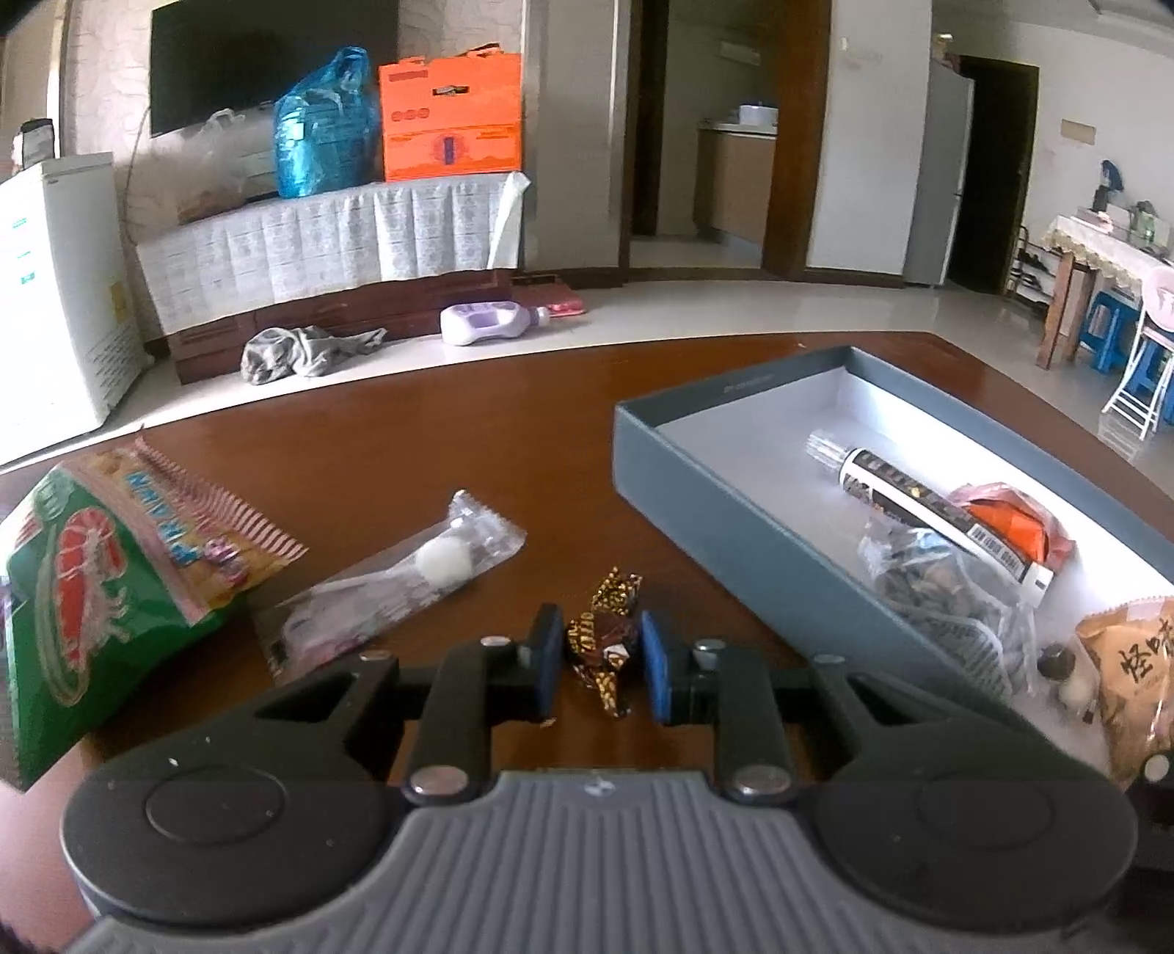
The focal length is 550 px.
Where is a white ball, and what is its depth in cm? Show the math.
Location: (444, 559)
Endpoints: (421, 574), (470, 550)
Apparent size = sqrt((470 - 421)^2 + (574 - 550)^2) = 55 px
Physical size ≈ 2.1 cm
Depth = focal length * physical size / apparent size = 550 * 2.1 / 55 = 21.0 cm
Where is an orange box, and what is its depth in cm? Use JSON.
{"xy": [452, 118], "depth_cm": 138.7}
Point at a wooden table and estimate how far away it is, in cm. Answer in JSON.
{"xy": [441, 456], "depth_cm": 26.8}
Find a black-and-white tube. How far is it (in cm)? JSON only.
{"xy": [932, 507], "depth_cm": 22.0}
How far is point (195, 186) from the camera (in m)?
1.346
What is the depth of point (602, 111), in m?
1.899
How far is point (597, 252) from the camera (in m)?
2.293
